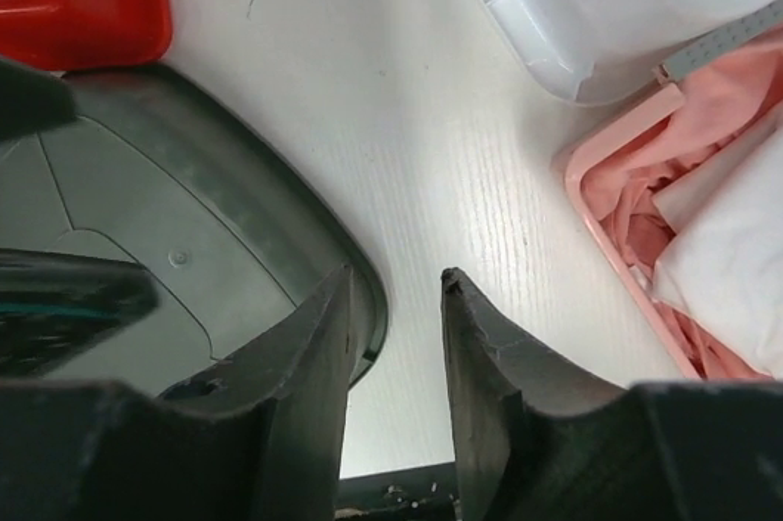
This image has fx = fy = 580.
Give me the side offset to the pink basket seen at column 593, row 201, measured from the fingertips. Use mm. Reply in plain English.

The left/right gap between the gripper fingers and the pink basket seen at column 593, row 201 measures 90mm to the right.

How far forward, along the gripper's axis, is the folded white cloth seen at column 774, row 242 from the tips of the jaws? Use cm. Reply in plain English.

The axial distance from the jaws to the folded white cloth seen at column 774, row 242 is 8.0cm.

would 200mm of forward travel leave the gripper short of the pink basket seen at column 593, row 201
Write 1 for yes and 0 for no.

0

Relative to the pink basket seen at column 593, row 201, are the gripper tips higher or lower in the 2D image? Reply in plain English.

In the 2D image, the gripper tips appear lower than the pink basket seen at column 593, row 201.

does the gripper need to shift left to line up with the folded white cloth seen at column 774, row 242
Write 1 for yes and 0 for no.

0

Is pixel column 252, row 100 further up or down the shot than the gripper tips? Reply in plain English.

In the shot, pixel column 252, row 100 appears further up.

